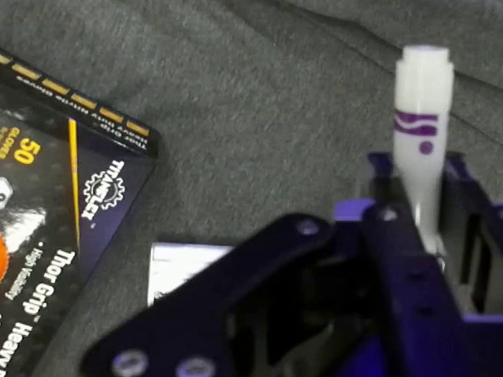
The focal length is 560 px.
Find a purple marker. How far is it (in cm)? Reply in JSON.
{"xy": [423, 73], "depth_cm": 15.0}
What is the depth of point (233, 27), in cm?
34.8
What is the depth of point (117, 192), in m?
0.309
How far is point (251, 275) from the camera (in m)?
0.103
